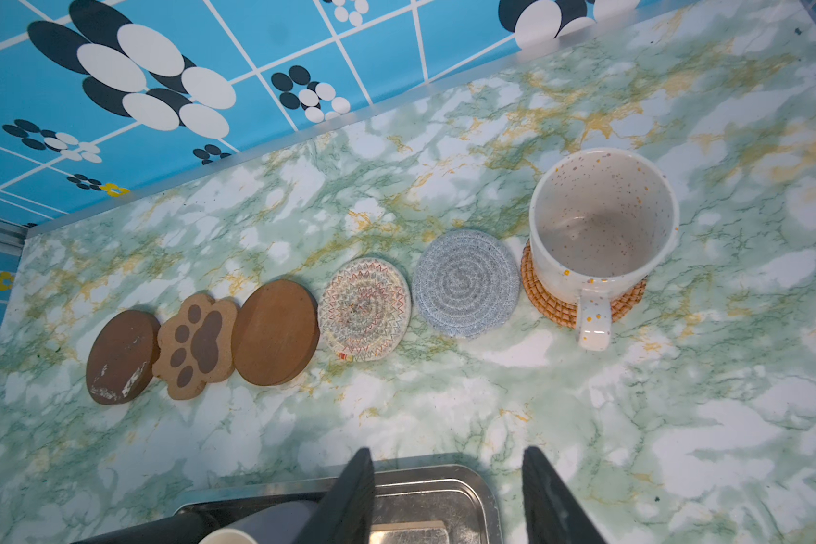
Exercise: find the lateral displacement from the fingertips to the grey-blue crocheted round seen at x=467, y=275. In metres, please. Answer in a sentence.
The side offset from the fingertips to the grey-blue crocheted round seen at x=467, y=275 works out to 0.027 metres right.
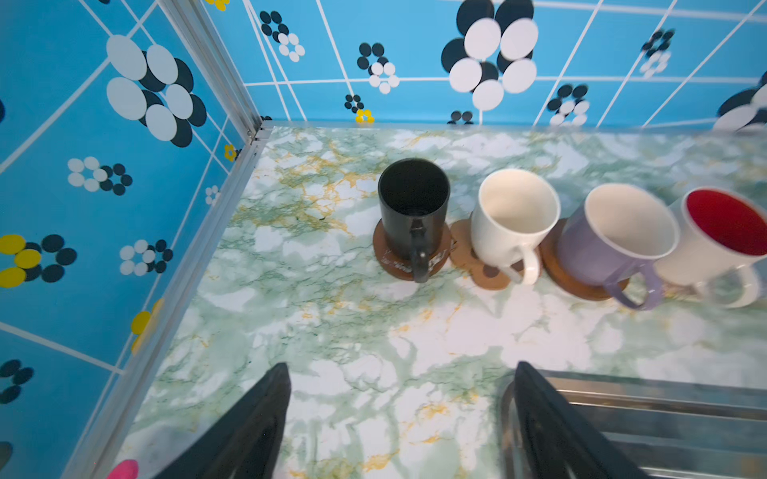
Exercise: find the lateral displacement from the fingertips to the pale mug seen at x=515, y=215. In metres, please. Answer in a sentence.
The side offset from the fingertips to the pale mug seen at x=515, y=215 works out to 0.152 metres right.
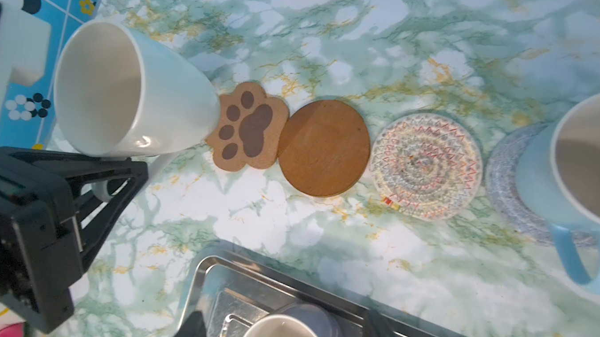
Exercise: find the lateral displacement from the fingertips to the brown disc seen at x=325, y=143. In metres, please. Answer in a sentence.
The side offset from the fingertips to the brown disc seen at x=325, y=143 works out to 0.057 metres right.
